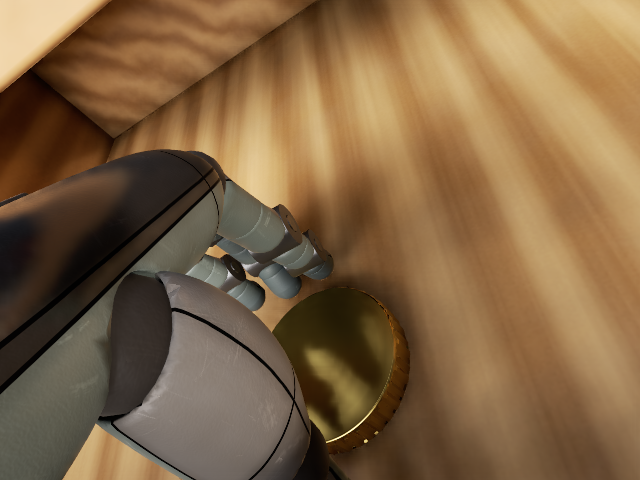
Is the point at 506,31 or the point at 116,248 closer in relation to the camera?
the point at 116,248

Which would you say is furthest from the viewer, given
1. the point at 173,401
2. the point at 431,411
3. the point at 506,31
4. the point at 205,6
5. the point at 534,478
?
the point at 205,6

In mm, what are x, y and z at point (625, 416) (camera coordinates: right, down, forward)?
(99, 57, 153)

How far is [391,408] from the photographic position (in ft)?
0.64

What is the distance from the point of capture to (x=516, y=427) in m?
0.17

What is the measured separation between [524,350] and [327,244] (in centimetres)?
12.5

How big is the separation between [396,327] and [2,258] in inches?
6.47

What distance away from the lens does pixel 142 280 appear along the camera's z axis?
90mm

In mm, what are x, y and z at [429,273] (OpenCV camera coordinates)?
(52, 16, 225)

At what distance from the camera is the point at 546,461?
15.8cm

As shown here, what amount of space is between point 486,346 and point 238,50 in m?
0.43

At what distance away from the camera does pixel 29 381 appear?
62mm

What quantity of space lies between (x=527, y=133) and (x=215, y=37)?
37.1 centimetres

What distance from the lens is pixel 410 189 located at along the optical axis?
26.2cm

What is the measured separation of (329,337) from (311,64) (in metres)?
0.27

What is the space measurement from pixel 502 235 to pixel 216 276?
0.434 feet

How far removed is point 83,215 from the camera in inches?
3.40

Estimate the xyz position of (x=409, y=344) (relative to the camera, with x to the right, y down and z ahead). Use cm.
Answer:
(4.0, 4.6, 21.0)

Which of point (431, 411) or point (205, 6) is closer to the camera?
point (431, 411)

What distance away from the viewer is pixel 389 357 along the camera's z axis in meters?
0.19

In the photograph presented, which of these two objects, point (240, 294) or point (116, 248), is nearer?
point (116, 248)

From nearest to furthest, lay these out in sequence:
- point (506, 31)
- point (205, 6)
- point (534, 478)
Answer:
point (534, 478), point (506, 31), point (205, 6)

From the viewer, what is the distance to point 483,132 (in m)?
0.26
